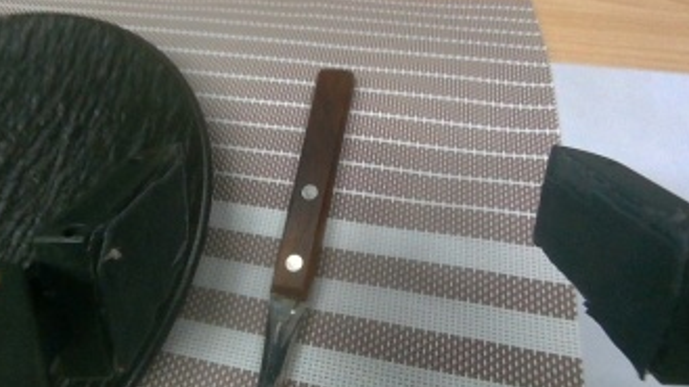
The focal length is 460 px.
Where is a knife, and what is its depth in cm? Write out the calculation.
Location: (296, 266)
Opposite edges: (284, 230), (321, 238)
Size in the image = sqrt((321 - 284)^2 + (238 - 230)^2) = 38 px
True size: about 1.3 cm
Depth = focal length * true size / size in the image = 460 * 1.3 / 38 = 15.7 cm
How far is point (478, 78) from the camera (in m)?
0.201
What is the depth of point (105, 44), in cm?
20.2
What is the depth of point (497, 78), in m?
0.200
